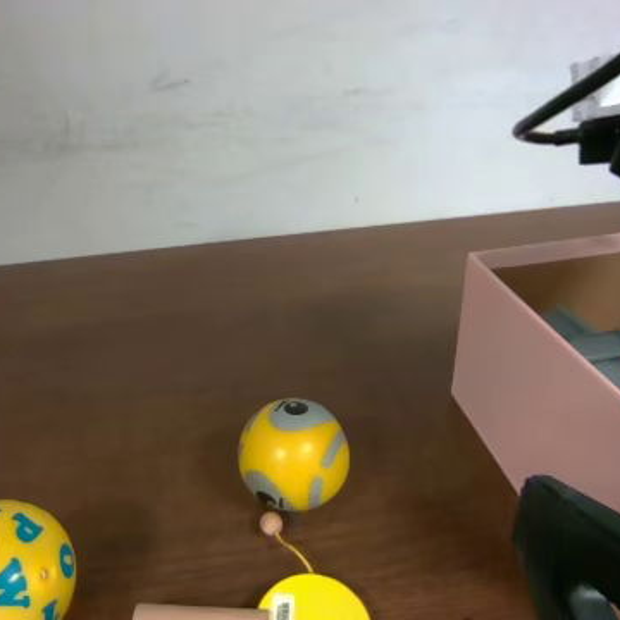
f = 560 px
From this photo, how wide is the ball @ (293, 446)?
5.5 centimetres
